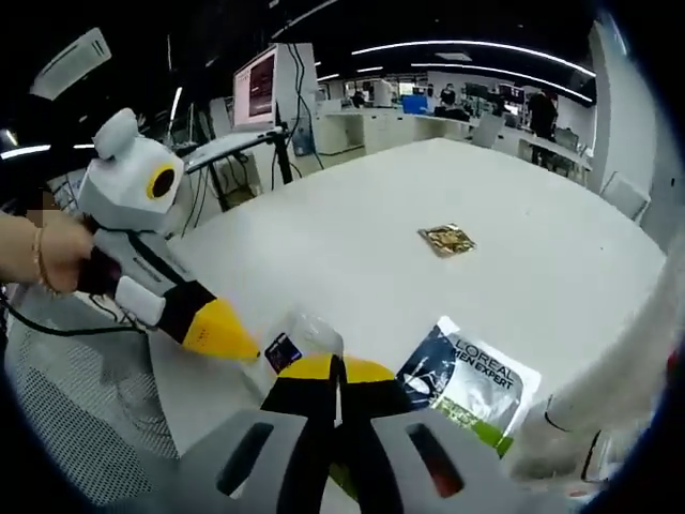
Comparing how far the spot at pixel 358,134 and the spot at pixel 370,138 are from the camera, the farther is the spot at pixel 358,134.
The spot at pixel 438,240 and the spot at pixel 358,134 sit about 356.5 cm from each other.
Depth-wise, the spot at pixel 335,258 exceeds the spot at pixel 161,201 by 15.1 cm.
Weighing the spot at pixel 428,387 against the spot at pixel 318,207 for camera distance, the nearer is the spot at pixel 428,387.
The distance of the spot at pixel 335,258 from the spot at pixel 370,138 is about 280.9 cm.
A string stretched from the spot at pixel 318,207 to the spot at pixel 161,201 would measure 28.8 cm.
